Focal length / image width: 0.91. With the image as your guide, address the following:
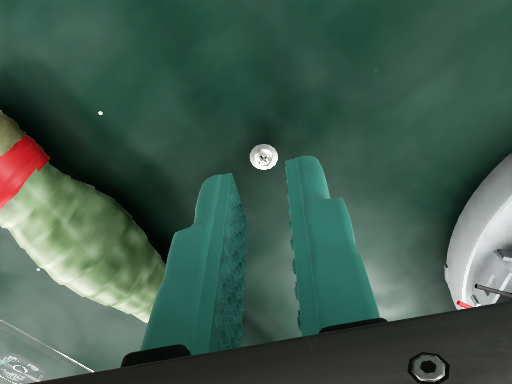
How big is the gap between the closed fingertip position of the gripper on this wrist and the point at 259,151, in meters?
0.017

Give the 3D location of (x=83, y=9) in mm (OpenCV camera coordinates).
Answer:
(-55, -58, 149)

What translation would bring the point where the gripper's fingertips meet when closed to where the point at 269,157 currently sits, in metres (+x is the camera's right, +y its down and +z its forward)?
(0.002, -0.012, 0.010)

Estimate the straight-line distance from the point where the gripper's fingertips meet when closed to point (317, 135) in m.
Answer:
0.032

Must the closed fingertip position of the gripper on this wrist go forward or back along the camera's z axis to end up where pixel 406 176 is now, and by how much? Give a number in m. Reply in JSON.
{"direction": "forward", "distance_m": 0.024}

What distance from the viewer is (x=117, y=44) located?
0.506 ft

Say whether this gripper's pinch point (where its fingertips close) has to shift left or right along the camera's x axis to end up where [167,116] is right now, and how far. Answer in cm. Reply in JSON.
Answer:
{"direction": "left", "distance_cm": 3.4}

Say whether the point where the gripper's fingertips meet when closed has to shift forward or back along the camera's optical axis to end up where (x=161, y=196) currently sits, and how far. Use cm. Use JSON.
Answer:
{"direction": "forward", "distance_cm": 2.9}

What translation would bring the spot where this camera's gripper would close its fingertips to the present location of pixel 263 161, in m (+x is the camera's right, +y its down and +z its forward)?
(0.000, -0.011, 0.011)

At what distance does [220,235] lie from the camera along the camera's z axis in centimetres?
11.8

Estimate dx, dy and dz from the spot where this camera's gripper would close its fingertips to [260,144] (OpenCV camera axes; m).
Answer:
(-0.002, -0.017, 0.010)

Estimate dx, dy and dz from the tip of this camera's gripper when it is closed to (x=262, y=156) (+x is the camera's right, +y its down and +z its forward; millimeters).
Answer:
(-1, -13, 12)

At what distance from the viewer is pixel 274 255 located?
0.641 feet

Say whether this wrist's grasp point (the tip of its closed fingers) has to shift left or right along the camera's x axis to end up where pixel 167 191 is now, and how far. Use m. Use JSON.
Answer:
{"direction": "left", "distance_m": 0.037}

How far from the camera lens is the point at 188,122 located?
0.167 metres

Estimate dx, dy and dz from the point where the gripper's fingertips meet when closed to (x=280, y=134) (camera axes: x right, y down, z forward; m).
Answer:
(0.006, -0.021, 0.016)

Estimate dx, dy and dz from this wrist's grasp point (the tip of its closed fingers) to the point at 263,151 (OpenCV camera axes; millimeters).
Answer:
(0, -14, 10)
